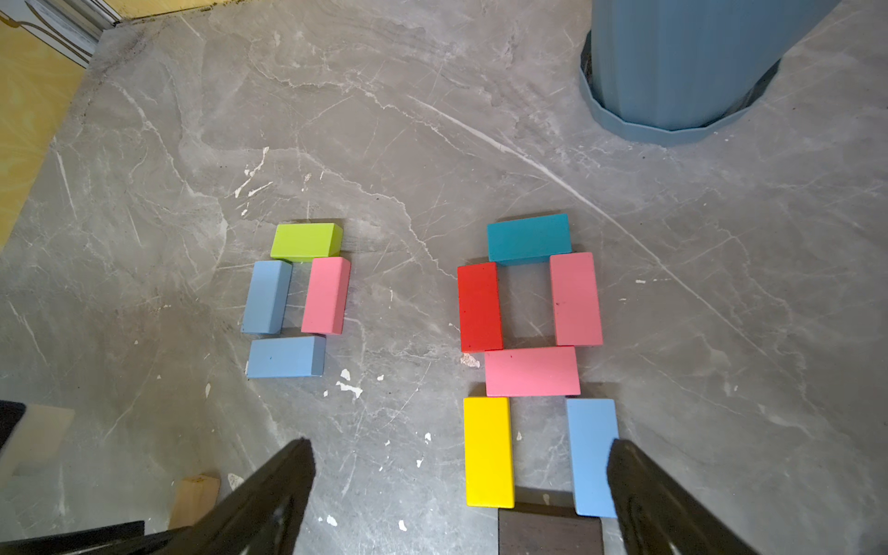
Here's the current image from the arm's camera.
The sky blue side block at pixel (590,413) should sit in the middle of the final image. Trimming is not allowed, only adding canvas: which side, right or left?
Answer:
right
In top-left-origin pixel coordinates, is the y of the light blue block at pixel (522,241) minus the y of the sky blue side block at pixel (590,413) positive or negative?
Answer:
negative
